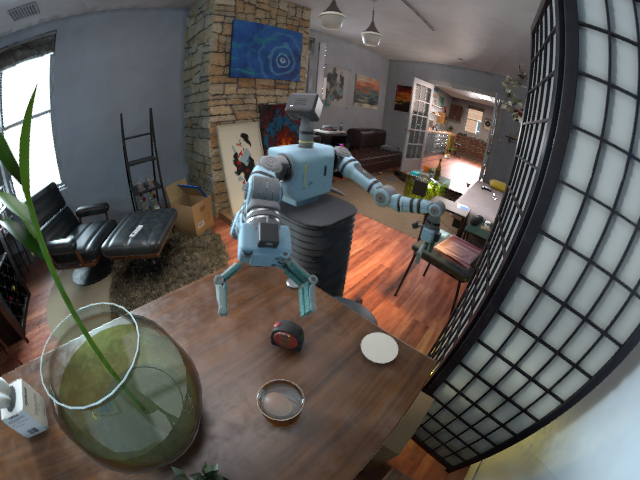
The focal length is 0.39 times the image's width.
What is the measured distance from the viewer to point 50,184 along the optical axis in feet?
4.222

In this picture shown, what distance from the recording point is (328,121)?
4286 millimetres

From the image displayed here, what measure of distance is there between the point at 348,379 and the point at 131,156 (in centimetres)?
311.7

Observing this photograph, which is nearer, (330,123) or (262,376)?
(262,376)

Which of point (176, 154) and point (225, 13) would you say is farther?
point (176, 154)

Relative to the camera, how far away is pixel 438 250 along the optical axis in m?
1.457

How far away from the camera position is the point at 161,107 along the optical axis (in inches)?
88.41

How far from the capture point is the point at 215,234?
2.287 meters

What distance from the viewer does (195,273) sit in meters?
1.782

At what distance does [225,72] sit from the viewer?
194.0cm

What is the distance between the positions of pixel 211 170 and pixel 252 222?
2304mm

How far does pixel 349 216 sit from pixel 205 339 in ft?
2.352

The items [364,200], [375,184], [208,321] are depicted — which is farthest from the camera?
[364,200]

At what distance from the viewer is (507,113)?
355.6cm

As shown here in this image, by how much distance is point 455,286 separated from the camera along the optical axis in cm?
189.2

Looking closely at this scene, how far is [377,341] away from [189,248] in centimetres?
200.3

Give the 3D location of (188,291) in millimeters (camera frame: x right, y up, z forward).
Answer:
(-381, -149, 648)

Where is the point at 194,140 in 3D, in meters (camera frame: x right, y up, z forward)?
(-1.442, 1.143, 2.481)

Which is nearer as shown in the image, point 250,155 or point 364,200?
point 250,155

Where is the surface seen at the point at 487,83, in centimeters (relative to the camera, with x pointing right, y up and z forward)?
(338.2, 316.0, 357.4)

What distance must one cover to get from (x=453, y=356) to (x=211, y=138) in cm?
254.2

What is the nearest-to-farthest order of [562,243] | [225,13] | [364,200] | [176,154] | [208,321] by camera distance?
[562,243], [208,321], [225,13], [176,154], [364,200]

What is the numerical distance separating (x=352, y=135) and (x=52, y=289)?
203.87 inches
